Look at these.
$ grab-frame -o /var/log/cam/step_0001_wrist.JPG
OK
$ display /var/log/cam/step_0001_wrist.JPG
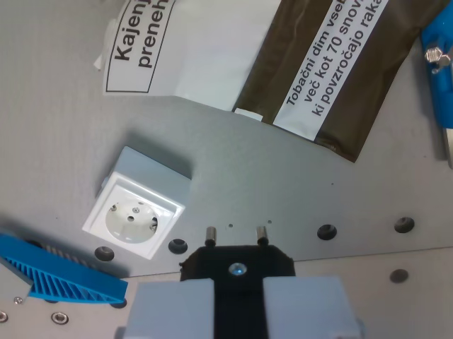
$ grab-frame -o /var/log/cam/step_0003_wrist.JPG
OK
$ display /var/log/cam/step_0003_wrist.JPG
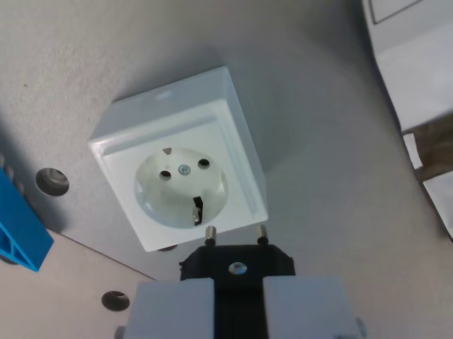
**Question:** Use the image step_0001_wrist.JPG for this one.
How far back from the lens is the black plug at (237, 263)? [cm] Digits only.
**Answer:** 12.2

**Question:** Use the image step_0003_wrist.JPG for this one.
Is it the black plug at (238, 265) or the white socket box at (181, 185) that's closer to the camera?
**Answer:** black plug

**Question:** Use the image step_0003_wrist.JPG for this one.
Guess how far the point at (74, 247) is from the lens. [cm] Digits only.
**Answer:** 26.2

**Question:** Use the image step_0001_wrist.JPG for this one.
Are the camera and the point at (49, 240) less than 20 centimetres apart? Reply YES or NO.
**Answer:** NO.

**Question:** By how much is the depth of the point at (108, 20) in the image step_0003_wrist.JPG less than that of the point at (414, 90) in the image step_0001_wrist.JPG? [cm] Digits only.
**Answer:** 13.6

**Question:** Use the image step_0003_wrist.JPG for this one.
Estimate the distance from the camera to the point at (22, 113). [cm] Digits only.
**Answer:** 22.2

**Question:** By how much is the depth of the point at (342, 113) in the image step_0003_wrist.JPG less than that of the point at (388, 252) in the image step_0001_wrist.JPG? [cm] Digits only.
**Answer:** 19.1

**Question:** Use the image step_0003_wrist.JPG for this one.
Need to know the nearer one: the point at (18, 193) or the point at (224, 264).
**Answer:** point at (224, 264)

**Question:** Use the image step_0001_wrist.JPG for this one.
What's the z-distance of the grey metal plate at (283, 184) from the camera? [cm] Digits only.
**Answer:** 37.5

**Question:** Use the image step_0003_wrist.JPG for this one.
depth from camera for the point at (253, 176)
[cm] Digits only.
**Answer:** 18.5

